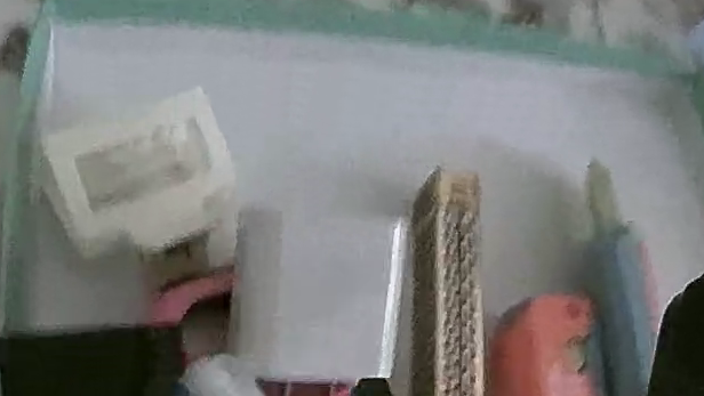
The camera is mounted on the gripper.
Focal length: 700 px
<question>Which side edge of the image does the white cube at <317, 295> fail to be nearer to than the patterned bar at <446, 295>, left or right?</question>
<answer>Right.</answer>
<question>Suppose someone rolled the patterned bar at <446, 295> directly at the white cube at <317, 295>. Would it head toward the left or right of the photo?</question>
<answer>Left.</answer>
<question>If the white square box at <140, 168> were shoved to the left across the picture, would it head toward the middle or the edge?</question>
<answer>The edge.</answer>
